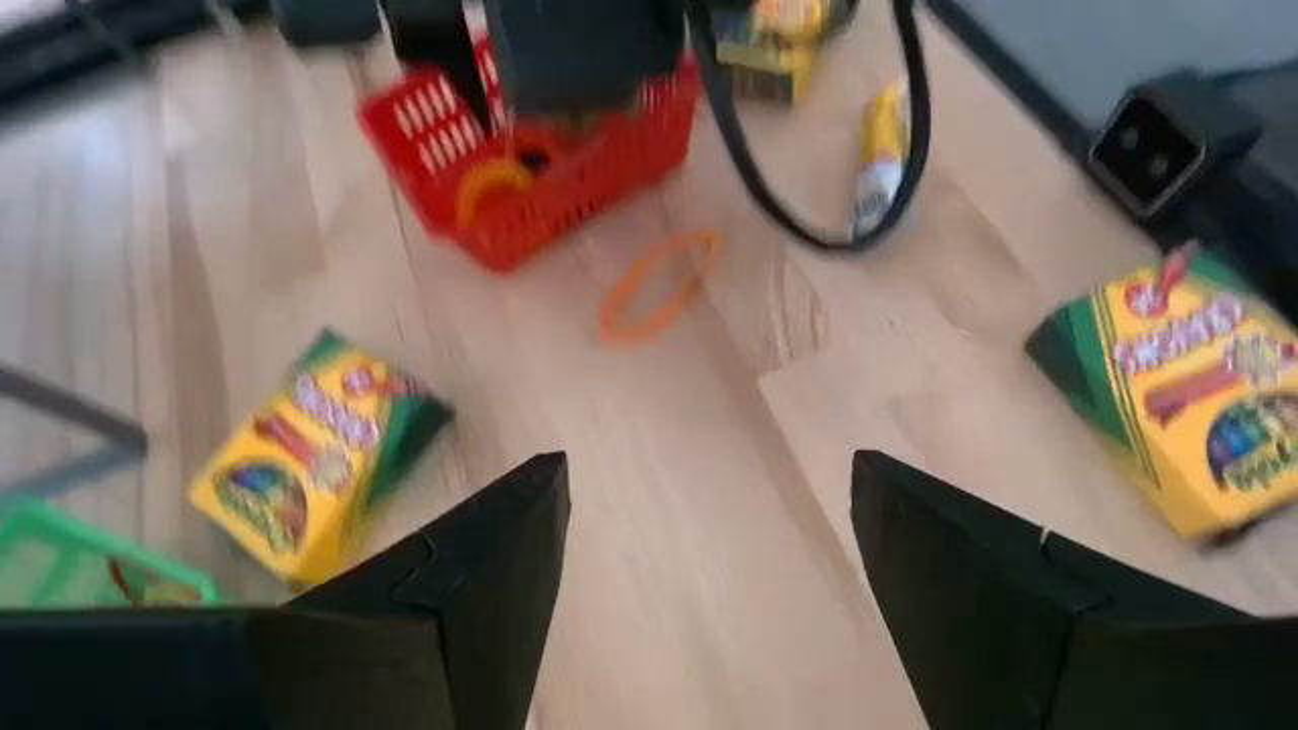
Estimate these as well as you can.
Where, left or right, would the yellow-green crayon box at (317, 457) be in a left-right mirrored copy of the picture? right
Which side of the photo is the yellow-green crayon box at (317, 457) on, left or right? left
